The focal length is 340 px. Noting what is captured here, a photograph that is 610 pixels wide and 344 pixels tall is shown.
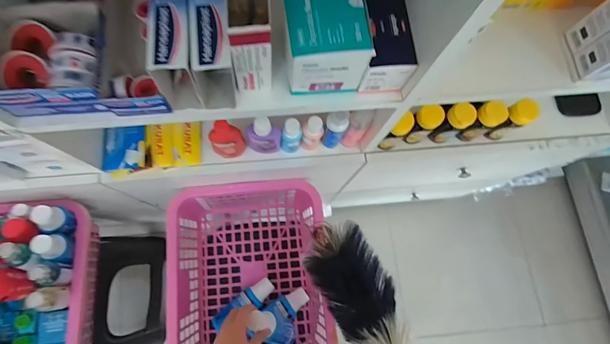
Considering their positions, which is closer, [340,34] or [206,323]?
[340,34]

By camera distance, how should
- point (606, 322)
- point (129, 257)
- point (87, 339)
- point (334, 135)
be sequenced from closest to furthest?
point (334, 135)
point (87, 339)
point (129, 257)
point (606, 322)

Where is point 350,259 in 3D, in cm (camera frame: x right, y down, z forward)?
(6.7, 12.9, 51.0)

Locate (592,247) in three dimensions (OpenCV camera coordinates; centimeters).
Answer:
(101.4, 26.5, 125.6)

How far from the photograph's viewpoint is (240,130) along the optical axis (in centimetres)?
55.6

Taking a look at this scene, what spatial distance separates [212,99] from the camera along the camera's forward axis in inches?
16.22

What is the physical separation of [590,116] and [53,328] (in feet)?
3.644

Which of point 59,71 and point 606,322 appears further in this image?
point 606,322

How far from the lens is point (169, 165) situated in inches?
23.29

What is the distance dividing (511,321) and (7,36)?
167.6cm

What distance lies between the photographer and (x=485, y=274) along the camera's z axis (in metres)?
1.427

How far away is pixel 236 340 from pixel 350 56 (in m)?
0.453

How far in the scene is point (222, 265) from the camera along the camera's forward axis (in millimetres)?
778

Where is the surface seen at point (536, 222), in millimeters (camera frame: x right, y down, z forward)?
(873, 189, 1330)

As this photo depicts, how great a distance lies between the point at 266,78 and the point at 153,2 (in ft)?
0.462

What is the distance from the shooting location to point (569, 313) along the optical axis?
1.236m

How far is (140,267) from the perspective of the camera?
118.4 cm

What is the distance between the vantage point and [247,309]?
58.0 cm

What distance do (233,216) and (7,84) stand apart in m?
0.518

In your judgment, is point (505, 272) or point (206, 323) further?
point (505, 272)

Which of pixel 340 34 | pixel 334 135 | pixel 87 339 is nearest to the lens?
pixel 340 34

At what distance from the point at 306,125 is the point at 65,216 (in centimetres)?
50.7

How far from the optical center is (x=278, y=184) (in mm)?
692
